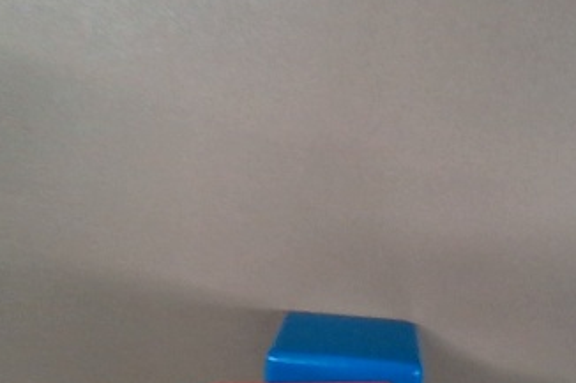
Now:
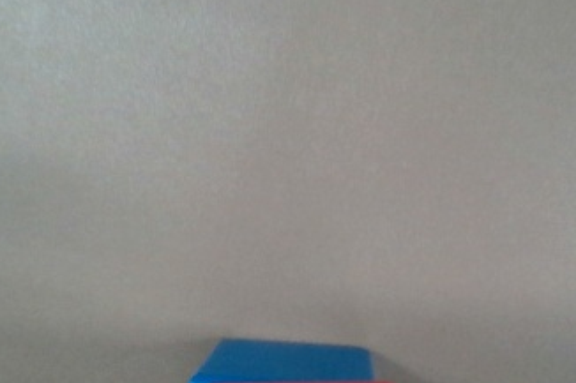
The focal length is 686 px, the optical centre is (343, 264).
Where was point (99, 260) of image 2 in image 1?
[184, 244]
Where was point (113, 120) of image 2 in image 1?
[195, 124]
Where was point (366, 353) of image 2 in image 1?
[412, 327]
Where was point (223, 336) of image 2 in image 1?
[289, 310]
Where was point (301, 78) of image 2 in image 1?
[360, 87]
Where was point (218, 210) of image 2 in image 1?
[286, 203]
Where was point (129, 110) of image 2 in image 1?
[209, 114]
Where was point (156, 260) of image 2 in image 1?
[232, 245]
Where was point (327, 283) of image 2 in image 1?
[380, 267]
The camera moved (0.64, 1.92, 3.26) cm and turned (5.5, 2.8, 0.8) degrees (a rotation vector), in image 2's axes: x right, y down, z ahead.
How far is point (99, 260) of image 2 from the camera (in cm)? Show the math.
Match in image 1: (184, 244)
Lens distortion: small
With the camera's turn undone = (184, 244) rotated by (-5.5, -2.8, -0.8) degrees = (148, 313)
Disparity in y = 313 - 260 = 53 px
Pixels from centre = 313 - 264 = 49 px
Depth = (focal length · move down - pixels from centre · move ahead) / disparity = (686 · 1.92 - 49 · 3.26) / 53 = (1317.12 - 159.74) / 53 = 1157.38 / 53 = 21.8 cm
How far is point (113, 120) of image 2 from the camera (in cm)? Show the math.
Match in image 1: (195, 124)
Lens distortion: small
With the camera's turn undone = (195, 124) rotated by (-5.5, -2.8, -0.8) degrees = (160, 193)
Disparity in y = 193 - 120 = 73 px
Pixels from centre = 193 - 264 = -71 px
Depth = (focal length · move down - pixels from centre · move ahead) / disparity = (686 · 1.92 - (-71) · 3.26) / 73 = (1317.12 - (-231.46)) / 73 = 1548.58 / 73 = 21.2 cm
